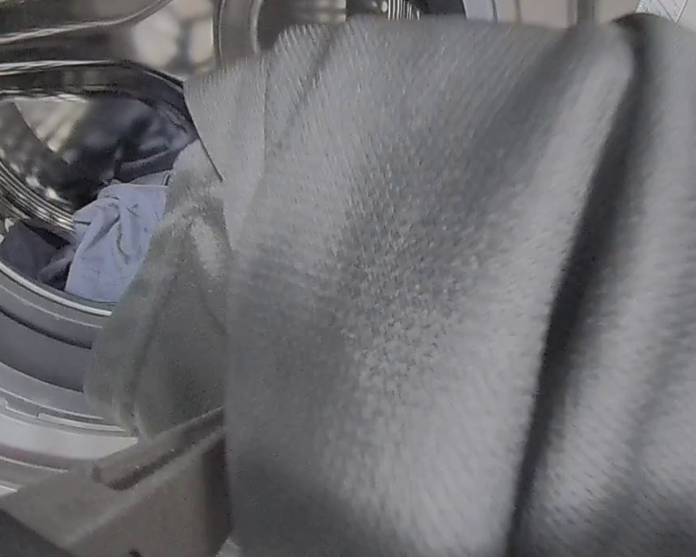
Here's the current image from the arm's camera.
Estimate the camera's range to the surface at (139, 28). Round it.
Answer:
35 cm
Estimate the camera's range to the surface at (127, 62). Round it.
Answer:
37 cm
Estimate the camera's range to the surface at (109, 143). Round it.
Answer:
46 cm
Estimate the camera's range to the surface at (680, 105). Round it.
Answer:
4 cm
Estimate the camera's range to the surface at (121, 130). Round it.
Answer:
46 cm
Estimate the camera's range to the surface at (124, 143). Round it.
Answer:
47 cm
